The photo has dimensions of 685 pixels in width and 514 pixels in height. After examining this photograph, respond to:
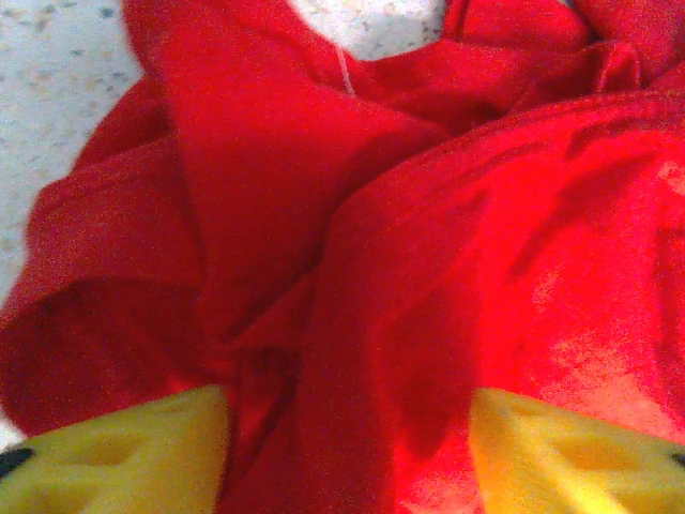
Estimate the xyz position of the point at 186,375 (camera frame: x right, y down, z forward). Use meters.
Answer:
(-0.042, 0.032, 0.113)

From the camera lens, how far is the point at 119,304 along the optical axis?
0.107 meters

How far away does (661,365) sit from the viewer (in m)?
0.104

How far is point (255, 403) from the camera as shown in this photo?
0.368 ft

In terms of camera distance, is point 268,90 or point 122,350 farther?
point 122,350

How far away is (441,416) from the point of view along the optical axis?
9.5cm

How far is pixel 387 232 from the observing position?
85mm

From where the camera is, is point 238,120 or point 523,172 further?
point 523,172

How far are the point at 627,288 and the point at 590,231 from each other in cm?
1.7

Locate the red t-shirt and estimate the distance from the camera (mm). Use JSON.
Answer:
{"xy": [353, 246], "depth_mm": 86}

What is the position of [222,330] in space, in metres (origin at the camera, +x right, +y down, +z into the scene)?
(-0.027, 0.017, 0.095)

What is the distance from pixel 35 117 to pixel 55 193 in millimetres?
33

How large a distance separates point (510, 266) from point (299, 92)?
65 mm

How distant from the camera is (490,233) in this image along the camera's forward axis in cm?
9.5

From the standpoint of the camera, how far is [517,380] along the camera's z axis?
107 millimetres

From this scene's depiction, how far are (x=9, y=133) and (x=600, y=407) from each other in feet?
0.539

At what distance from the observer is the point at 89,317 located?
0.106 meters
